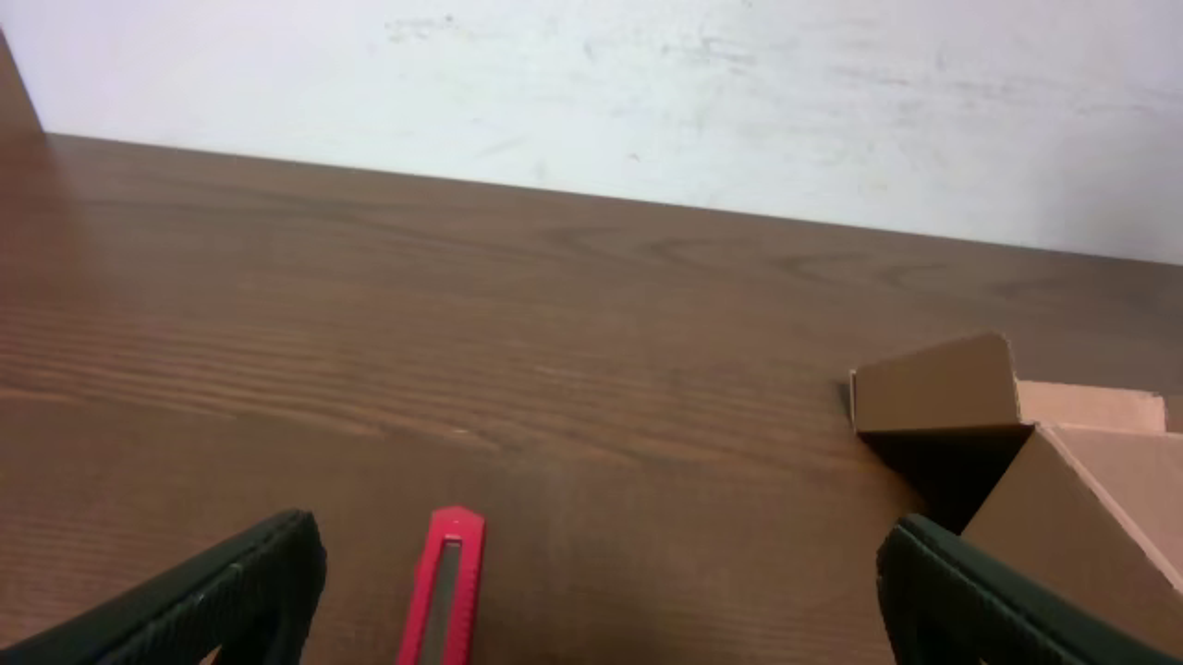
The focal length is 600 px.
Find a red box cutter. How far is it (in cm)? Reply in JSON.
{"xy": [440, 617], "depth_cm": 23.4}
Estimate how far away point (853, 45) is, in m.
0.494
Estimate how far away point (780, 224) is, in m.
0.585
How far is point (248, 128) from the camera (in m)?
0.569
